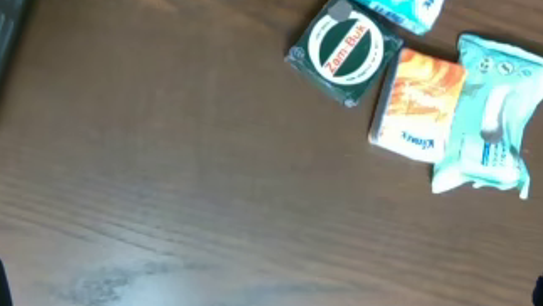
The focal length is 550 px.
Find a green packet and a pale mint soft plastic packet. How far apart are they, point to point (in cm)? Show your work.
Green packet: pixel (343, 51), depth ≈ 40.2 cm
Pale mint soft plastic packet: pixel (511, 78), depth ≈ 40.0 cm
Gap in the image plane ≈ 12.5 cm
Depth gap = 40.2 - 40.0 = 0.2 cm
Distance = √(gap in the image plane² + depth gap²) = √(12.5² + 0.2²) = 12.5 cm
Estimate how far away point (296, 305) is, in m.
0.410
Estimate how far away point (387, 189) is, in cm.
42.3
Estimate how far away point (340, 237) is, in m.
0.417
